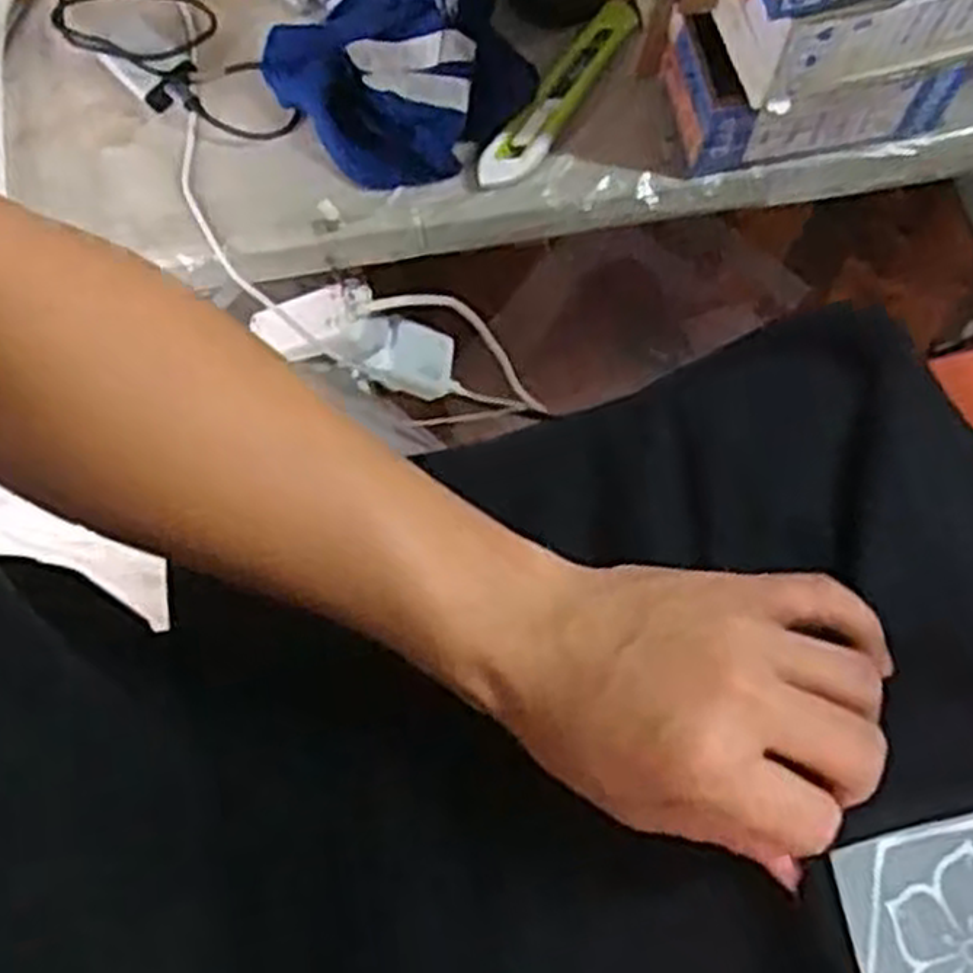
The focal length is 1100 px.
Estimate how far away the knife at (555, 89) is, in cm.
67.2
